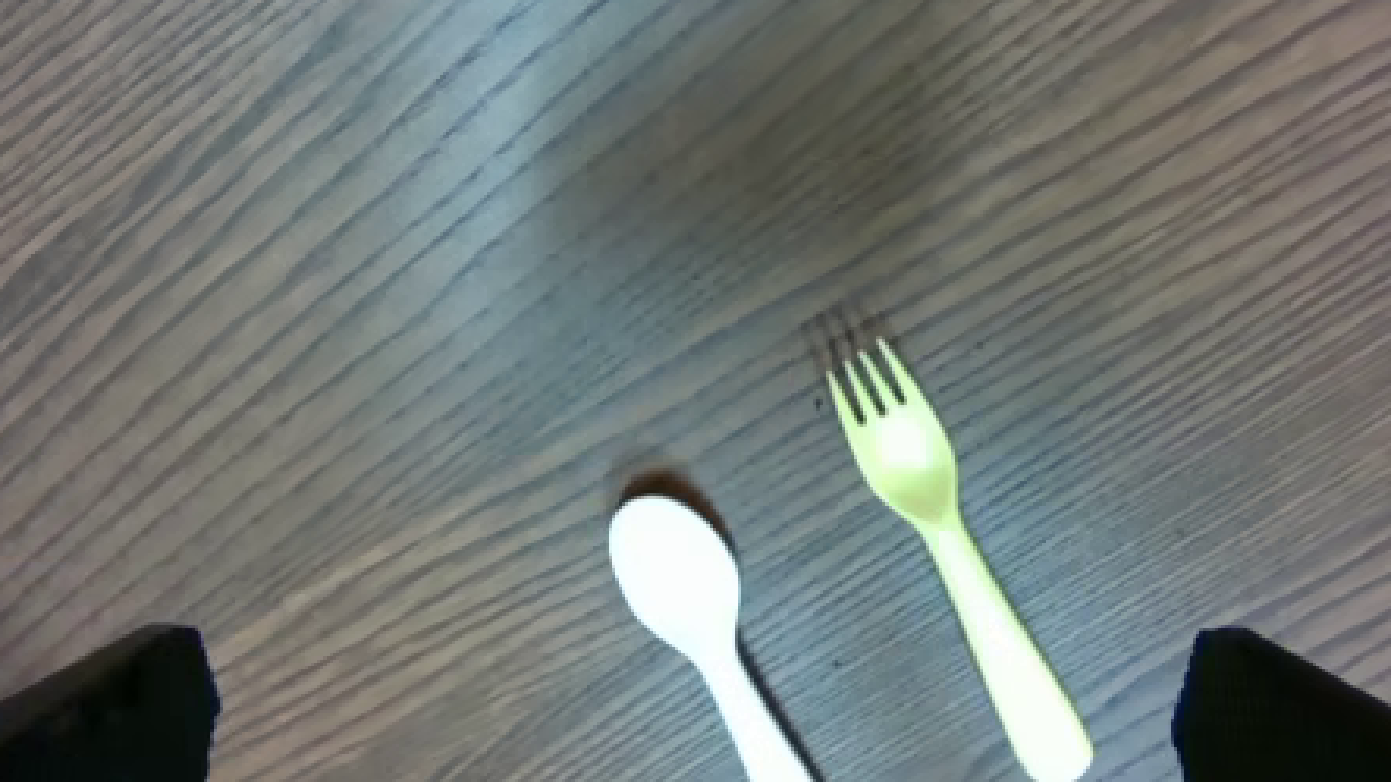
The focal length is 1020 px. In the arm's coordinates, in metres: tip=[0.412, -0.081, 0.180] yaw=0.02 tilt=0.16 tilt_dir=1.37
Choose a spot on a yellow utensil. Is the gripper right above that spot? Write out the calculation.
Yellow utensil: pixel (899, 444)
Spot straight below the gripper: (659, 256)
Error right in the picture ≈ 0.066 m
Error up in the picture ≈ -0.052 m
Picture right, in the arm's axes = (cos(yaw), sin(yaw)) = (cos(0.02), sin(0.02)) = (1.000, 0.020)
Picture up, in the arm's axes = (-sin(yaw), cos(yaw)) = (-0.020, 1.000)
Move = error right × picture right + error up × picture up = 0.066 × (1.000, 0.020) + (-0.052) × (-0.020, 1.000) = (0.067, -0.051) m
Target = tip + move = (0.412, -0.081) + (0.067, -0.051) = (0.479, -0.132) m
Length of the move = √(0.067² + (-0.051)²) = 0.084 m
Lined up (within 0.02 m)? 0.084 ≥ 0.02, so no
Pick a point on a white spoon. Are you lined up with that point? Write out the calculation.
White spoon: pixel (670, 554)
Spot straight below the gripper: (659, 256)
Error right in the picture ≈ 0.003 m
Error up in the picture ≈ -0.086 m
Picture right, in the arm's axes = (cos(yaw), sin(yaw)) = (cos(0.02), sin(0.02)) = (1.000, 0.020)
Picture up, in the arm's axes = (-sin(yaw), cos(yaw)) = (-0.020, 1.000)
Move = error right × picture right + error up × picture up = 0.003 × (1.000, 0.020) + (-0.086) × (-0.020, 1.000) = (0.005, -0.086) m
Target = tip + move = (0.412, -0.081) + (0.005, -0.086) = (0.417, -0.167) m
Length of the move = √(0.005² + (-0.086)²) = 0.086 m
Lined up (within 0.02 m)? 0.086 ≥ 0.02, so no
